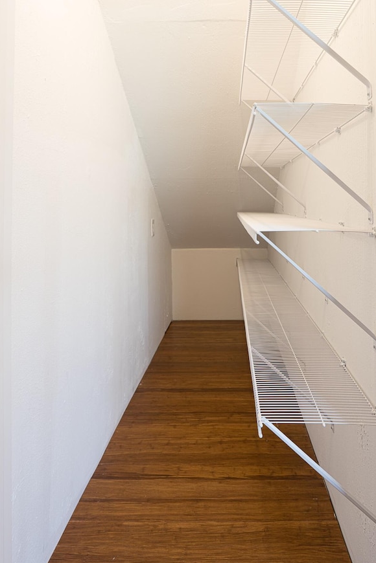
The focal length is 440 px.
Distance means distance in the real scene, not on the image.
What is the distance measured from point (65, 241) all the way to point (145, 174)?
65.5 inches

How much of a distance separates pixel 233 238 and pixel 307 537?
317 centimetres

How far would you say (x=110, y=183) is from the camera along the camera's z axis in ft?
6.60

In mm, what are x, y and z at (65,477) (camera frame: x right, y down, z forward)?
(-386, 615, 1399)

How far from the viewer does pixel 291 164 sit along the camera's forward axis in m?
2.50

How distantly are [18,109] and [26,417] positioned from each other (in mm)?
773

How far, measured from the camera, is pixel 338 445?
1394 mm

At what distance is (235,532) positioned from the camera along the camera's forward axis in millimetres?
1357

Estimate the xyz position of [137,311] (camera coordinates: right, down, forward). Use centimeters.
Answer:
(-30, 18, 268)

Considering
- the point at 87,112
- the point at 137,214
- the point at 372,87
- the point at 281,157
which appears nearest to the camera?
the point at 372,87

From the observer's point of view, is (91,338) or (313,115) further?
(91,338)

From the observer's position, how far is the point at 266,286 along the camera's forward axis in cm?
273

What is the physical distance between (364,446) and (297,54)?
4.97 feet

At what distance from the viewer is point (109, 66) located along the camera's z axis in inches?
81.1

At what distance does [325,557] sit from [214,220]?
9.61 feet

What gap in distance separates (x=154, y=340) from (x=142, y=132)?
1525 mm

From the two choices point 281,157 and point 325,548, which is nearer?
point 325,548

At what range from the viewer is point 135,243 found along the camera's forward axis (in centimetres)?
262

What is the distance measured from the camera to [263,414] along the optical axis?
112 centimetres

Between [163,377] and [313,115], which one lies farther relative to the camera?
[163,377]

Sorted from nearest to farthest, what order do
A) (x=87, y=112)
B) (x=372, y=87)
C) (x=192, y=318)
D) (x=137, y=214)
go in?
1. (x=372, y=87)
2. (x=87, y=112)
3. (x=137, y=214)
4. (x=192, y=318)

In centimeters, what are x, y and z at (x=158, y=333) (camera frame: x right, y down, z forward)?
(-24, 42, 361)

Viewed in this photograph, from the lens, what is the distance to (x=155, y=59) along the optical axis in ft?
7.25
